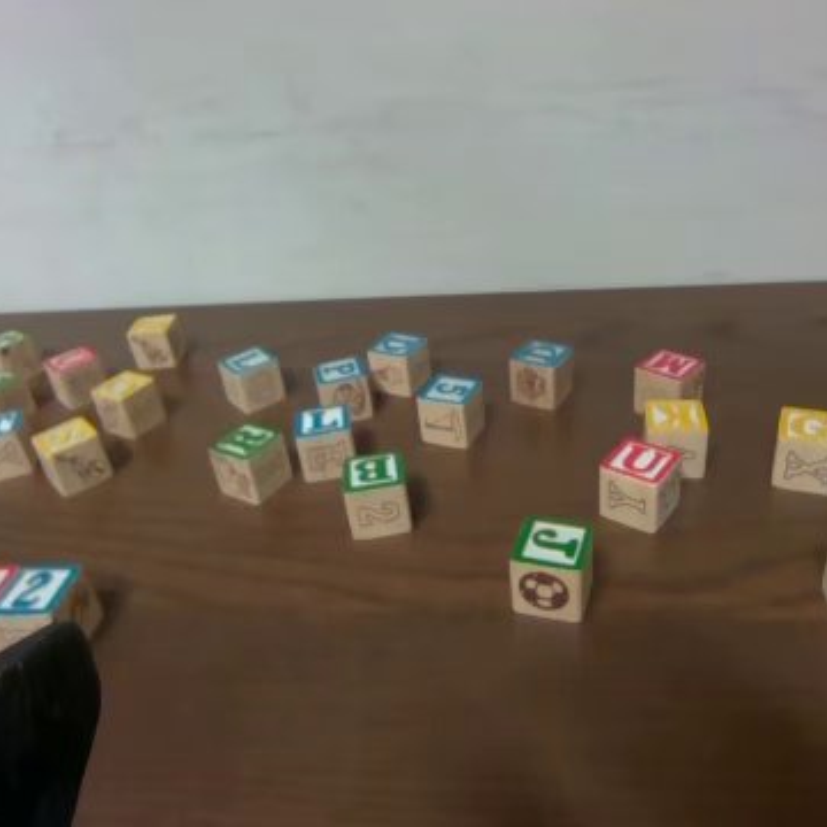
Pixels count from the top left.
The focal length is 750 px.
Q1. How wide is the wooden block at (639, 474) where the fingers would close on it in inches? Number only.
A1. 1.5

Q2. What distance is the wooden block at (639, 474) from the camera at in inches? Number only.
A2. 13.8

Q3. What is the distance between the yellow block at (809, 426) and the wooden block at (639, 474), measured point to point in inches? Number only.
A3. 3.7

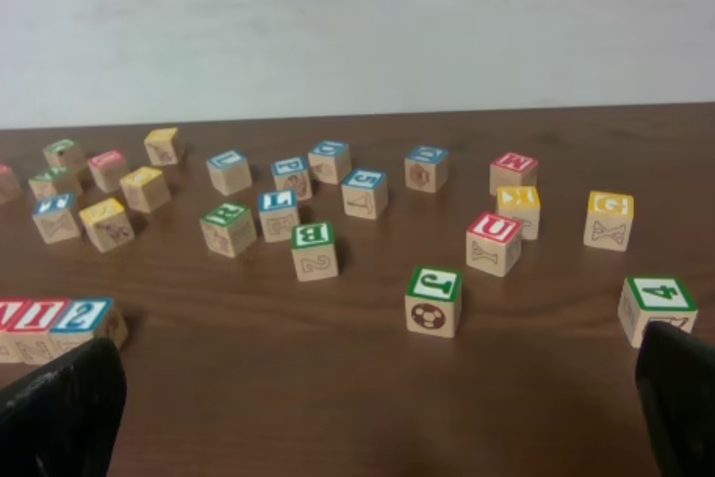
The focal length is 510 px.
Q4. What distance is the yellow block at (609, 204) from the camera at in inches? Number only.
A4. 14.5

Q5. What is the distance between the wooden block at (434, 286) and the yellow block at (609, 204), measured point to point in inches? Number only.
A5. 6.1

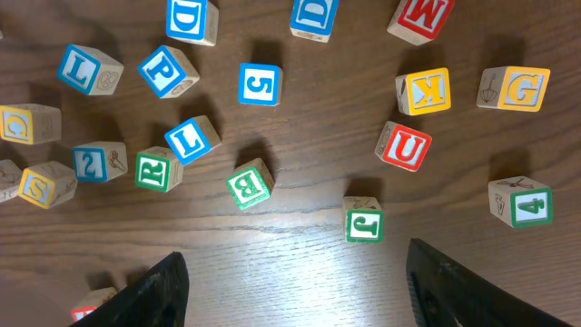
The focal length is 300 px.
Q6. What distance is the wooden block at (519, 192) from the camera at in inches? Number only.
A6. 9.0

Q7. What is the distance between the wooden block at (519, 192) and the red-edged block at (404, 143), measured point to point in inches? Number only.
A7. 3.9

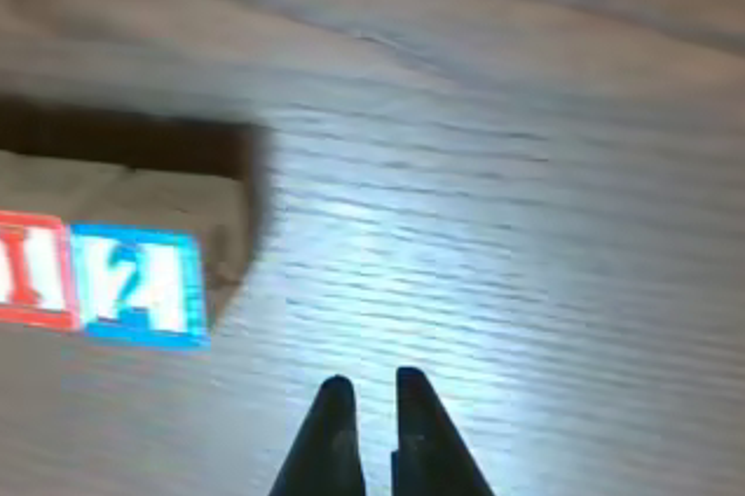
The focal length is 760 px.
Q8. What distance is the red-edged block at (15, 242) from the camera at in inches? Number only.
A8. 6.7

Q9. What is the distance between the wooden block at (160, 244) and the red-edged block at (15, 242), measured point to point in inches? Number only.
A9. 1.4

